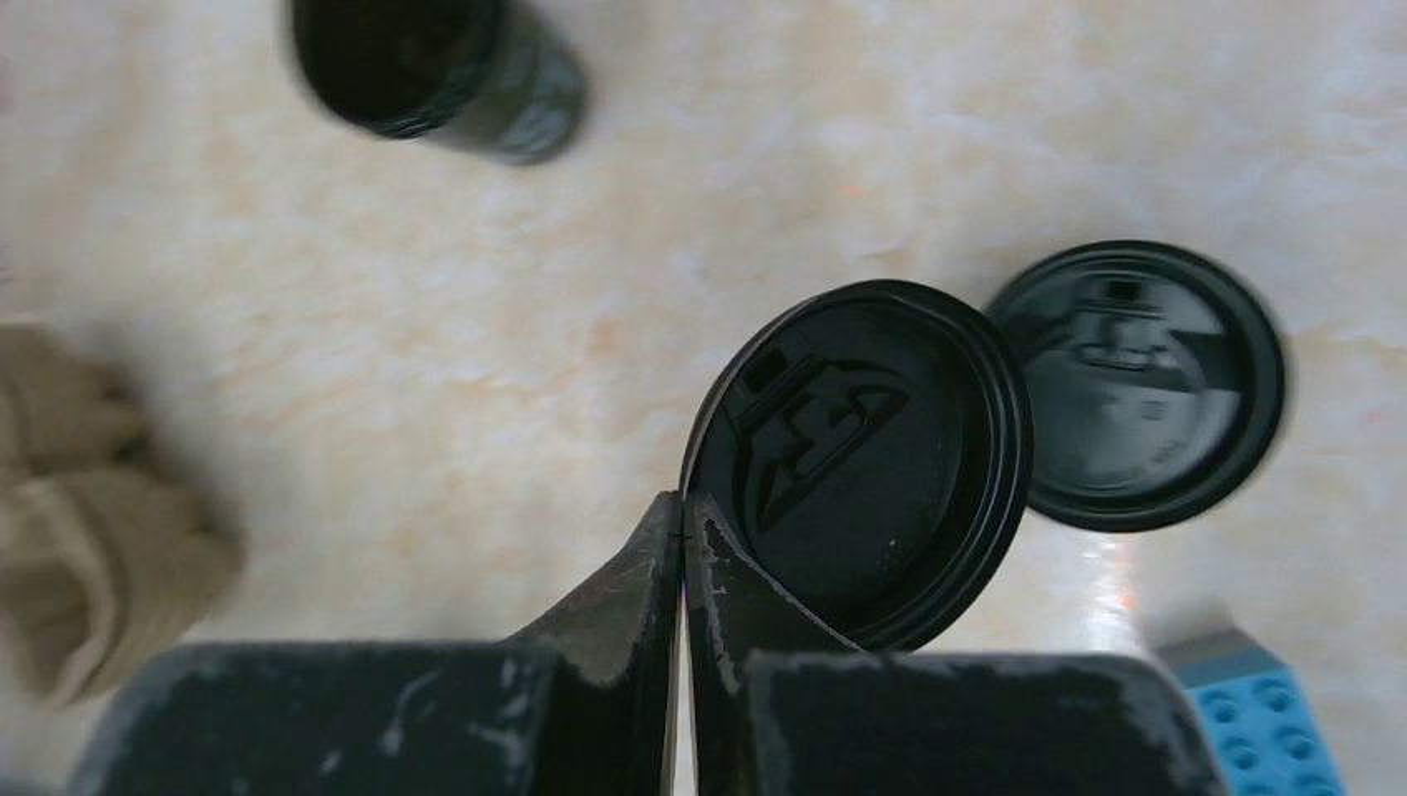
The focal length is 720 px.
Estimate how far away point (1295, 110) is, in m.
0.258
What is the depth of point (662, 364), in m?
0.337
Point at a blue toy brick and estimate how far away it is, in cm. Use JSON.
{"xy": [1238, 680], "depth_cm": 23.6}
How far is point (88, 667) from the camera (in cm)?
34.2
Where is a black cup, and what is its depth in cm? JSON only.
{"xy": [452, 73], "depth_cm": 25.3}
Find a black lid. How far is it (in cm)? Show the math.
Position in the image: (1140, 332)
Edge pixels: (1116, 242), (1177, 521)
Size in pixels = sqrt((1177 - 1116)^2 + (521 - 242)^2) = 286 px
Physical size ≈ 9.3 cm
Depth = focal length * physical size / size in pixels = 720 * 9.3 / 286 = 23.4 cm
